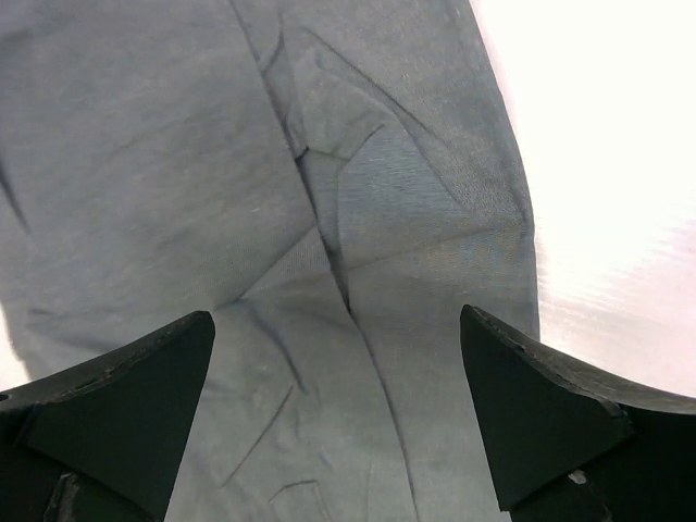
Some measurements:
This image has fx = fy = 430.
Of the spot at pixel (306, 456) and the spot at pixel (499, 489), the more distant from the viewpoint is the spot at pixel (306, 456).
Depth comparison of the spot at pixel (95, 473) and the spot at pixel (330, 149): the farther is the spot at pixel (330, 149).
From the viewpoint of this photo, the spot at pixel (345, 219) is 180 mm away.
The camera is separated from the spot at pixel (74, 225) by 205 mm.
